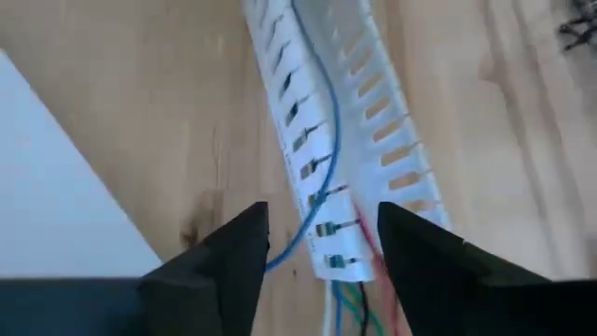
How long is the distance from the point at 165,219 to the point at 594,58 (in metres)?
0.440

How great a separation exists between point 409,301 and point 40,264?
0.132 meters

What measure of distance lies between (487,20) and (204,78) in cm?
26.4

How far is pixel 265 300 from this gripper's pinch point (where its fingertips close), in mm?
54

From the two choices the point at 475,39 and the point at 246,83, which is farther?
the point at 475,39

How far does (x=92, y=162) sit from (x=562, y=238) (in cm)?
30.2

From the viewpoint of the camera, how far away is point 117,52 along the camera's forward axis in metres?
0.149

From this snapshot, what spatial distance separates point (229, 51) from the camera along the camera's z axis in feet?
0.563

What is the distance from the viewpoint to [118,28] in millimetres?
153

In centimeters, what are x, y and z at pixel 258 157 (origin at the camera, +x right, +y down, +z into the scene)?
(-1.9, -0.6, 15.8)

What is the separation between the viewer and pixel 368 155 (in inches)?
7.02

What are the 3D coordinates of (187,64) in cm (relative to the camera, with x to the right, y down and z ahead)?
(-5.7, -5.5, 16.0)

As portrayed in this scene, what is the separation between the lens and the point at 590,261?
22.3cm

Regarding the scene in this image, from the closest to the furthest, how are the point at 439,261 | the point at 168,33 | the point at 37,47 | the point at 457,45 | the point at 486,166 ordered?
the point at 439,261
the point at 37,47
the point at 168,33
the point at 486,166
the point at 457,45

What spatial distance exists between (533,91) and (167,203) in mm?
307

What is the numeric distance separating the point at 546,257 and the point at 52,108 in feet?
0.995

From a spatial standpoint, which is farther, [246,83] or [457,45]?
[457,45]

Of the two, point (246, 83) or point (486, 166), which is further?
point (486, 166)

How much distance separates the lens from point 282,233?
0.150 metres

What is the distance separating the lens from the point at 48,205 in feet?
0.396

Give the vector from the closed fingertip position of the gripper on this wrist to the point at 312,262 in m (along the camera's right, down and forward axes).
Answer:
(-0.002, 0.028, 0.040)

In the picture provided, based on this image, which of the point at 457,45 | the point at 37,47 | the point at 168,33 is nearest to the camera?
the point at 37,47

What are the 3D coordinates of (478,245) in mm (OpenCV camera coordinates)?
(115, 48, 190)

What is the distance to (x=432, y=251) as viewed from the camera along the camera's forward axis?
0.072 meters

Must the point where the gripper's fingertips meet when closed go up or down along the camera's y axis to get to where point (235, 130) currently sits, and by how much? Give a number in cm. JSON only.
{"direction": "up", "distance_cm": 3.8}

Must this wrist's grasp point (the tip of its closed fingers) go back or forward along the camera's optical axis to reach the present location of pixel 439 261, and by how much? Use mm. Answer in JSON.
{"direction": "back", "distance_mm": 40}

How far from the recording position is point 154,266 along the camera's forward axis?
127mm
